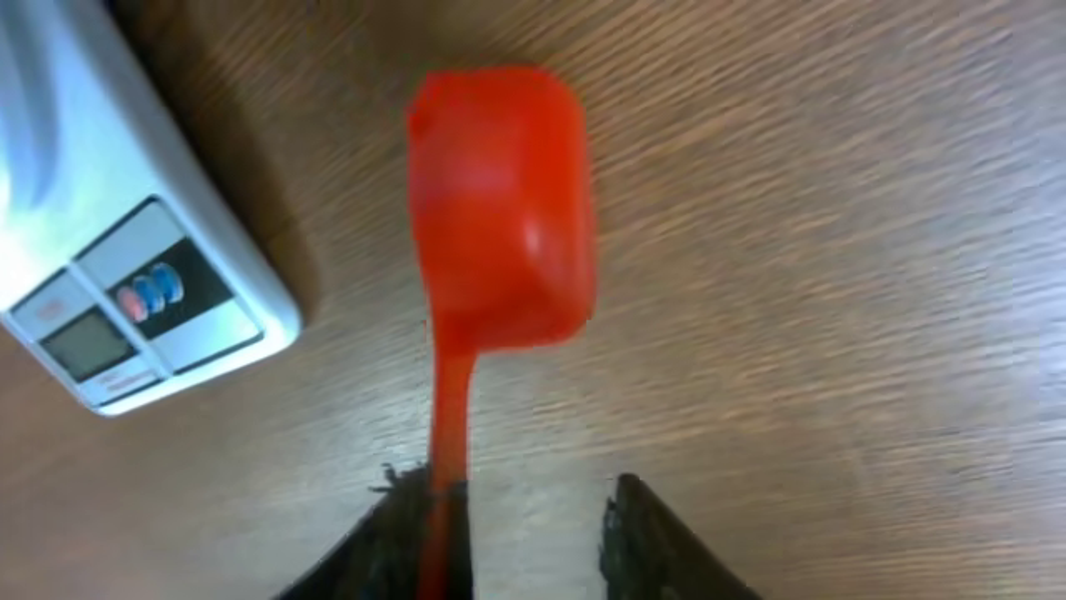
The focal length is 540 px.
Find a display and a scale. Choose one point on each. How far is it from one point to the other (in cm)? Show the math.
Display: at (87, 347), depth ≈ 22.9 cm
Scale: at (145, 300), depth ≈ 19.8 cm
Difference in the image plane ≈ 5.2 cm
Depth difference = 22.9 - 19.8 = 3.1 cm
Straight-line distance = sqrt(difference in the image plane^2 + depth difference^2) = sqrt(5.2^2 + 3.1^2) = 6.1 cm
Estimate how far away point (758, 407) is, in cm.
14.3
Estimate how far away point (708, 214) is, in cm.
12.8
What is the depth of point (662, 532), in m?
0.07
